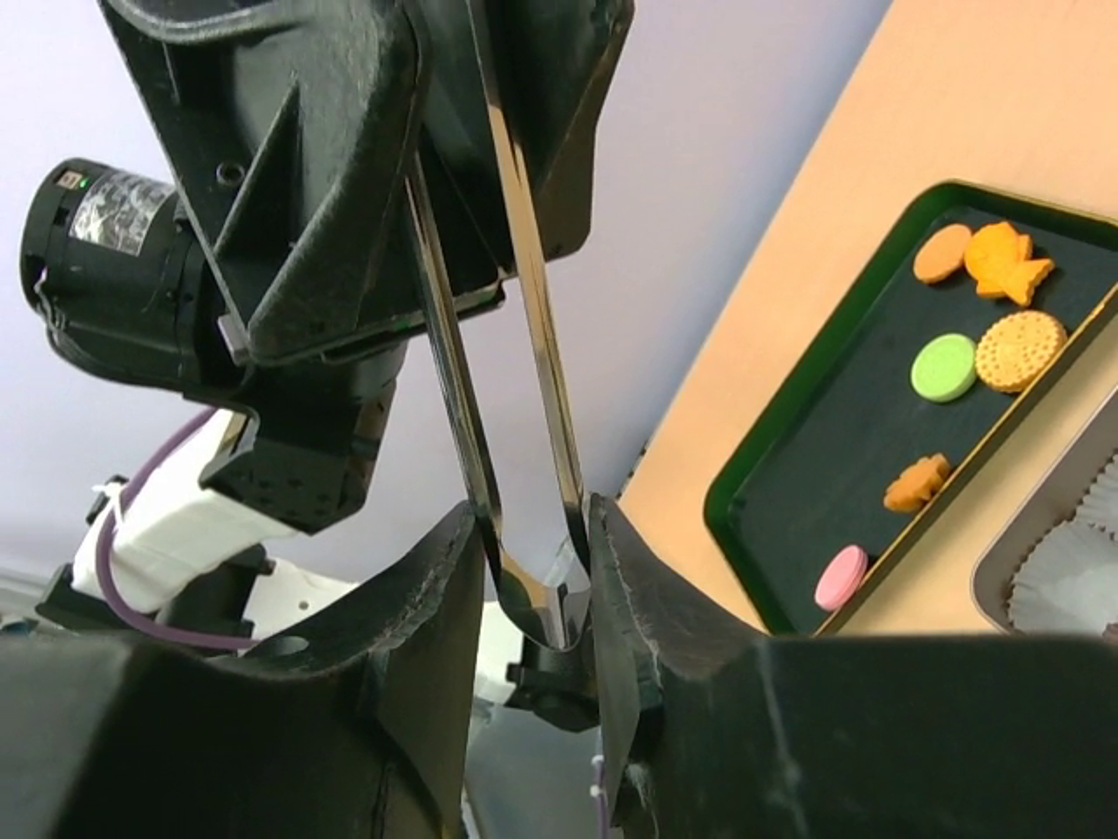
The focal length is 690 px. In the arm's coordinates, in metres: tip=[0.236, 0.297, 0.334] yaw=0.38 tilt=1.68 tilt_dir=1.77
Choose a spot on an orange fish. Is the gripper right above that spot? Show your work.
Orange fish: at (1008, 263)
Spot straight below the gripper: right of the image
Offset right in the image ≈ 0.083 m (measured parallel to the ground, though from here the point appears left of the landing spot)
Offset up in the image ≈ 0.275 m
Image right, in the arm's axes = (cos(yaw), sin(yaw)) = (cos(0.38), sin(0.38)) = (0.929, 0.371)
Image up, in the arm's axes = (-sin(yaw), cos(yaw)) = (-0.371, 0.929)
Move = offset right × image right + offset up × image up = 0.083 × (0.929, 0.371) + 0.275 × (-0.371, 0.929) = (-0.025, 0.286) m
Target = tip + move = (0.236, 0.297) + (-0.025, 0.286) = (0.211, 0.583) m
Distance to move = √((-0.025)² + 0.286²) = 0.287 m
Lined up (within 0.02 m)? 0.287 ≥ 0.02, so no
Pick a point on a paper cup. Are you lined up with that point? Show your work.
Paper cup: at (1068, 560)
Spot straight below the gripper: right of the image
Offset right in the image ≈ 0.008 m (measured parallel to the ground, though from here the point appears left of the landing spot)
Offset up in the image ≈ 0.101 m
Image right, in the arm's axes = (cos(yaw), sin(yaw)) = (cos(0.38), sin(0.38)) = (0.929, 0.371)
Image up, in the arm's axes = (-sin(yaw), cos(yaw)) = (-0.371, 0.929)
Move = offset right × image right + offset up × image up = 0.008 × (0.929, 0.371) + 0.101 × (-0.371, 0.929) = (-0.030, 0.097) m
Target = tip + move = (0.236, 0.297) + (-0.030, 0.097) = (0.206, 0.394) m
Distance to move = √((-0.030)² + 0.097²) = 0.102 m
Lined up (within 0.02 m)? 0.102 ≥ 0.02, so no
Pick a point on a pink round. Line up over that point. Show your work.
Pink round: at (841, 575)
Spot straight below the gripper: right of the image
Offset right in the image ≈ -0.107 m
Offset up in the image ≈ 0.176 m
Image right, in the arm's axes = (cos(yaw), sin(yaw)) = (cos(0.38), sin(0.38)) = (0.929, 0.371)
Image up, in the arm's axes = (-sin(yaw), cos(yaw)) = (-0.371, 0.929)
Move = offset right × image right + offset up × image up = -0.107 × (0.929, 0.371) + 0.176 × (-0.371, 0.929) = (-0.165, 0.124) m
Target = tip + move = (0.236, 0.297) + (-0.165, 0.124) = (0.071, 0.421) m
Distance to move = √((-0.165)² + 0.124²) = 0.206 m
Lined up before moving (within 0.02 m)? 0.206 ≥ 0.02, so no
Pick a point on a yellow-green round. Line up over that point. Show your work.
Yellow-green round: at (944, 367)
Spot straight below the gripper: right of the image
Offset right in the image ≈ 0.016 m (measured parallel to the ground, though from here the point appears left of the landing spot)
Offset up in the image ≈ 0.253 m
Image right, in the arm's axes = (cos(yaw), sin(yaw)) = (cos(0.38), sin(0.38)) = (0.929, 0.371)
Image up, in the arm's axes = (-sin(yaw), cos(yaw)) = (-0.371, 0.929)
Move = offset right × image right + offset up × image up = 0.016 × (0.929, 0.371) + 0.253 × (-0.371, 0.929) = (-0.079, 0.241) m
Target = tip + move = (0.236, 0.297) + (-0.079, 0.241) = (0.157, 0.538) m
Distance to move = √((-0.079)² + 0.241²) = 0.254 m
Lined up before moving (within 0.02 m)? 0.254 ≥ 0.02, so no
